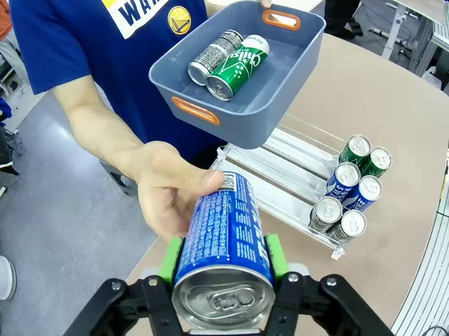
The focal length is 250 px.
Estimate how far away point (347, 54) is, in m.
0.77
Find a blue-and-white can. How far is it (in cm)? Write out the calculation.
Position in the image: (220, 224)
Edge pixels: (180, 250), (266, 250)
Size in the image = 266 - 180 = 86 px
True size ≈ 4.5 cm
Depth = focal length × true size / size in the image = 250 × 4.5 / 86 = 13.1 cm
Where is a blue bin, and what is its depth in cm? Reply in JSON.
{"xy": [295, 67], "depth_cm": 32.4}
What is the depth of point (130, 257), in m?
1.45
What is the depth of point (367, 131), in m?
0.63
